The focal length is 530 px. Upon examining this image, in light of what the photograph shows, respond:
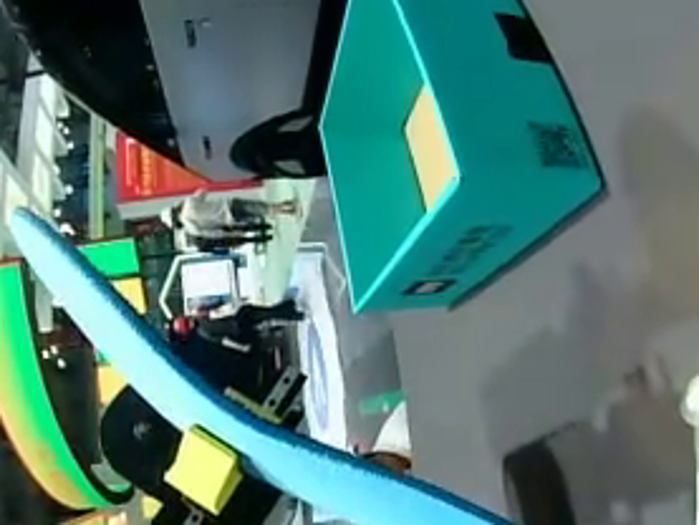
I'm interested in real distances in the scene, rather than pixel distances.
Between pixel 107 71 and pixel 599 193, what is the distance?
265.0 centimetres

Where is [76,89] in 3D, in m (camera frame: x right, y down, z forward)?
(-1.400, -0.991, 2.521)

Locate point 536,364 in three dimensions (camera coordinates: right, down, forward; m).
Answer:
(0.198, 0.098, 0.531)

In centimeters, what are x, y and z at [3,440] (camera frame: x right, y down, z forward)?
(-508.1, 252.9, 640.3)

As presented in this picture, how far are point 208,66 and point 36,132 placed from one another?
620.7cm

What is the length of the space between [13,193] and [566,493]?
8449 mm

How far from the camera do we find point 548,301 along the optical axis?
0.507 m

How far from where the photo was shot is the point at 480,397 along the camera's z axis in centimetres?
66.0

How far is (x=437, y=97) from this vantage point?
398mm

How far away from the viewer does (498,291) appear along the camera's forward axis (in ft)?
1.998

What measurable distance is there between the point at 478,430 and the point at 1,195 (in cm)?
823.8

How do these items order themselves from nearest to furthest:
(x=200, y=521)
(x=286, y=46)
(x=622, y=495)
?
(x=200, y=521), (x=622, y=495), (x=286, y=46)

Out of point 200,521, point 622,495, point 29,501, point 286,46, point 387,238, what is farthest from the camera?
point 29,501

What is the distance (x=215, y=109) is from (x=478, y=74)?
2.886m

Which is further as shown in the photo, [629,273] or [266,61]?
[266,61]

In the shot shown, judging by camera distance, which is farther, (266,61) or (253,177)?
(253,177)

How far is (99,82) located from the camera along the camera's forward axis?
8.271ft

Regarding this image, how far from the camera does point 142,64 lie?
246.9 centimetres

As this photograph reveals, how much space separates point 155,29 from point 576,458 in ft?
7.946

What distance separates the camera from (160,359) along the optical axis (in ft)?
0.545

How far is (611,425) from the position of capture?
0.409m

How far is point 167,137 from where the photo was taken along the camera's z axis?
10.696 ft

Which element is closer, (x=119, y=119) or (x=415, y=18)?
(x=415, y=18)
